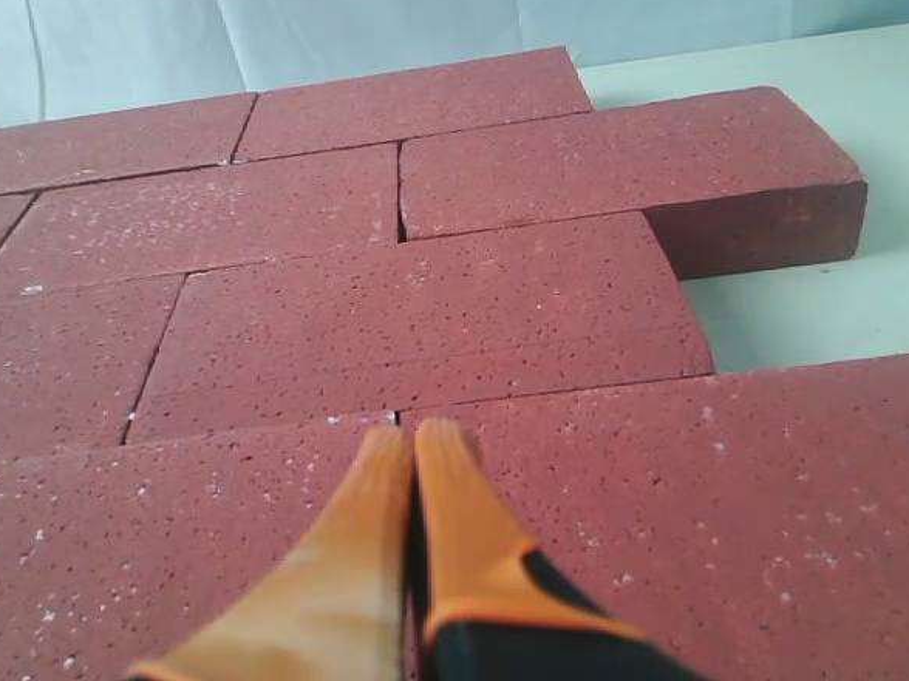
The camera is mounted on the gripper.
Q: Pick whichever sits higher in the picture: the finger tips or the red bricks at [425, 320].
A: the red bricks at [425, 320]
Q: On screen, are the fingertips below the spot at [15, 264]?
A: yes
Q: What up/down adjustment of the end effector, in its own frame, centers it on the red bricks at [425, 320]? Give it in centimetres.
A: 6.6 down
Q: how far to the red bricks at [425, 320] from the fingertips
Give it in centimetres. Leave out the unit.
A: 22.4
